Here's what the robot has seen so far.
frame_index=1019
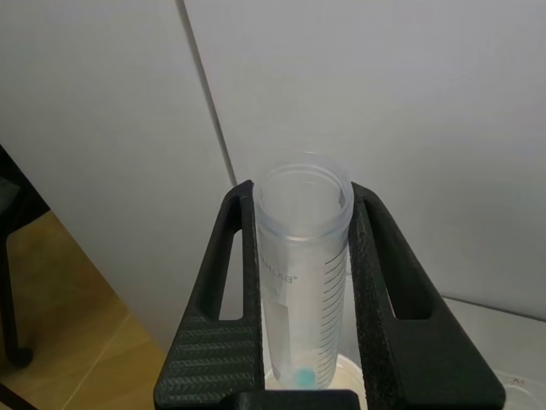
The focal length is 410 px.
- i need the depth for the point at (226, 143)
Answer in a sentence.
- The z-distance from the camera to the point at (226, 143) is 37.4cm.
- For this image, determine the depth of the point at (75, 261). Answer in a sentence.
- In this image, the depth of the point at (75, 261) is roughly 158.2cm.
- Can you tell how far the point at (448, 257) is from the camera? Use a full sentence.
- The camera's distance to the point at (448, 257) comes out to 36.4cm.
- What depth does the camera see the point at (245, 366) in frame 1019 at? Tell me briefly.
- The depth of the point at (245, 366) in frame 1019 is 7.0cm.
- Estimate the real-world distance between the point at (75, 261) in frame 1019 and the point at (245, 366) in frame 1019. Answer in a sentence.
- Measured point to point, the point at (75, 261) in frame 1019 and the point at (245, 366) in frame 1019 are 171.1cm apart.
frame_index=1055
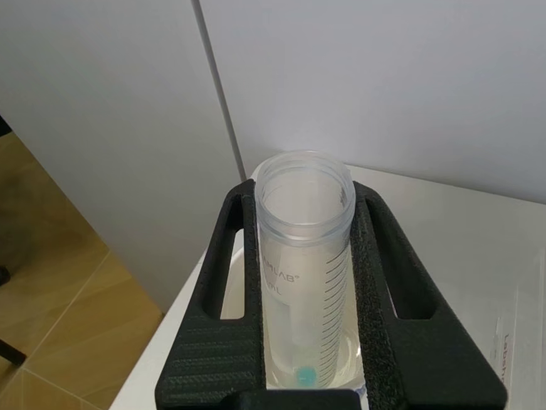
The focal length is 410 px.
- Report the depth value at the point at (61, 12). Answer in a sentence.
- The camera sees the point at (61, 12) at a depth of 36.0cm.
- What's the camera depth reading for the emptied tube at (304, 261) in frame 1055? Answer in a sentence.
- Looking through the camera, the emptied tube at (304, 261) in frame 1055 is about 12.1cm away.
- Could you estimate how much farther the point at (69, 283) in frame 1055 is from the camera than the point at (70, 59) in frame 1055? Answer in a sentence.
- The front-to-back separation from the point at (70, 59) in frame 1055 back to the point at (69, 283) in frame 1055 is 82.2cm.
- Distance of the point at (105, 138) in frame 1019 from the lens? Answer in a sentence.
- In camera coordinates, the point at (105, 138) in frame 1019 has a depth of 45.9cm.
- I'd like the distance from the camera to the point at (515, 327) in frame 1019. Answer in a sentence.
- The distance between the lens and the point at (515, 327) in frame 1019 is 37.0cm.
